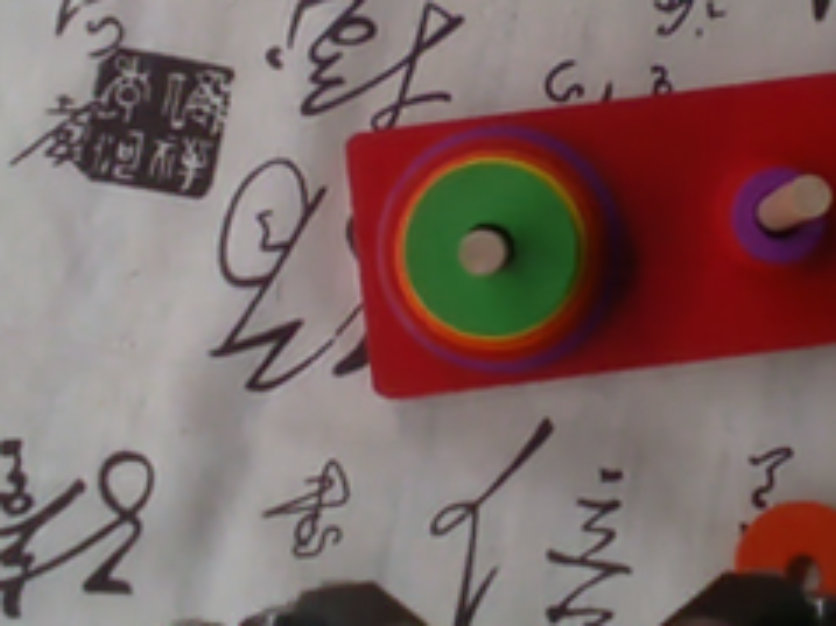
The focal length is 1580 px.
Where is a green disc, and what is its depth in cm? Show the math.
Pixel: (491, 194)
Edges: (429, 186), (555, 312)
Apparent size = √((555 - 429)² + (312 - 186)²) = 178 px
True size ≈ 3.5 cm
Distance = focal length · true size / apparent size = 1580 · 3.5 / 178 = 31.1 cm
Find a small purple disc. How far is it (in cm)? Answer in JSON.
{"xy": [781, 250], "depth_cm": 33.0}
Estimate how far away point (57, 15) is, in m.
0.356
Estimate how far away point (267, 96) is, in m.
0.354
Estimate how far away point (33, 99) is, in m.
0.354
